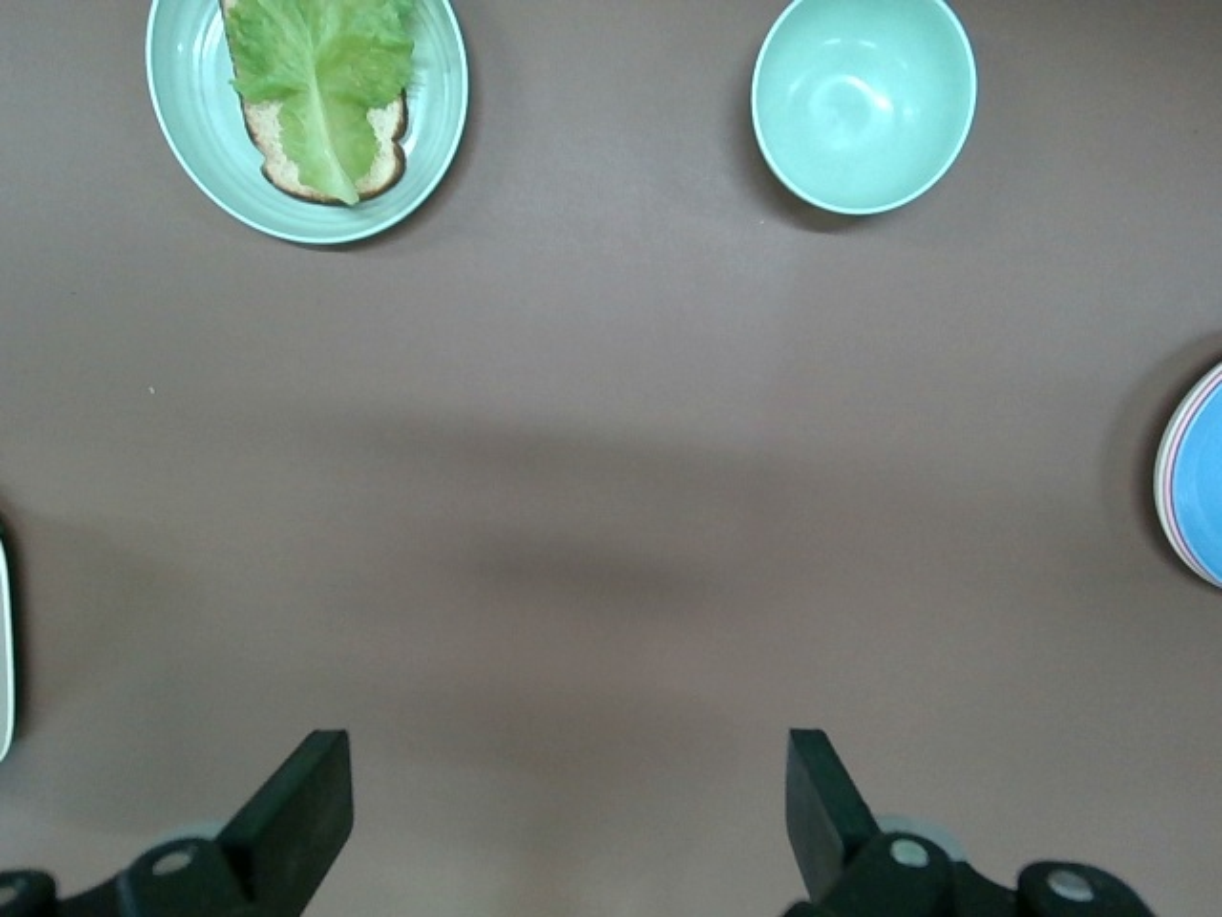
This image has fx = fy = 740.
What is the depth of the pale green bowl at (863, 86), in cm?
44.2
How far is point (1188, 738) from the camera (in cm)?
58.5
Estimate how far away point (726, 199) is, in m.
0.494
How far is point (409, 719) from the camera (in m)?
0.577
